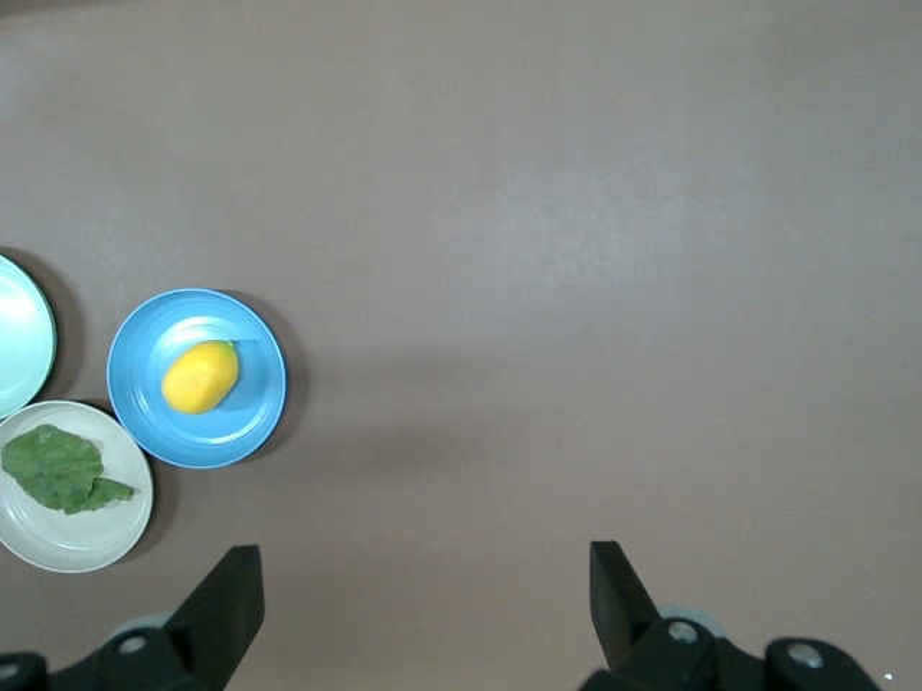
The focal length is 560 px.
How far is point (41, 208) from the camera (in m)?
0.62
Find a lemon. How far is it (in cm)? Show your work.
Location: (203, 373)
Endpoints: (171, 407), (233, 345)
Apparent span = √((233 - 171)² + (407 - 345)²) = 88 px
Actual span ≈ 8.7 cm
Depth = focal length × actual span / apparent span = 560 × 8.7 / 88 = 55.4 cm
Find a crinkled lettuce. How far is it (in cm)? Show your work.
Location: (55, 464)
Endpoints: (24, 433), (99, 507)
Apparent span = √((99 - 24)² + (507 - 433)²) = 105 px
Actual span ≈ 11.8 cm
Depth = focal length × actual span / apparent span = 560 × 11.8 / 105 = 62.9 cm
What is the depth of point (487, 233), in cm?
60.1
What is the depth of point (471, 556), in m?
0.64
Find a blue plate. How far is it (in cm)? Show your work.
Location: (175, 320)
Endpoints: (107, 379), (285, 379)
Apparent span = 285 - 107 = 178 px
Actual span ≈ 19.6 cm
Depth = focal length × actual span / apparent span = 560 × 19.6 / 178 = 61.7 cm
